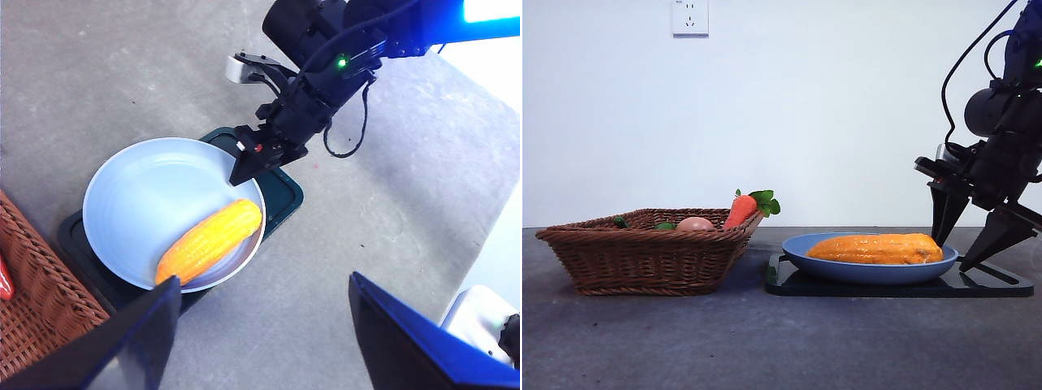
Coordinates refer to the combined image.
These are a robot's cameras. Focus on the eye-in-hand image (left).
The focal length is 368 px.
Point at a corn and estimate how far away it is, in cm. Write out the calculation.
Position in the image: (210, 241)
Endpoints: (156, 282), (256, 205)
Size in pixels = sqrt((256 - 156)^2 + (282 - 205)^2) = 126 px
Real size ≈ 13.7 cm
Distance = focal length * real size / size in pixels = 368 * 13.7 / 126 = 40.0 cm
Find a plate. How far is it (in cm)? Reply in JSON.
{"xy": [138, 203], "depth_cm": 44.6}
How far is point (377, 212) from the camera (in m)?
0.535
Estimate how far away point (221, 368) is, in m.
0.372
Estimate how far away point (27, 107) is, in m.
0.489
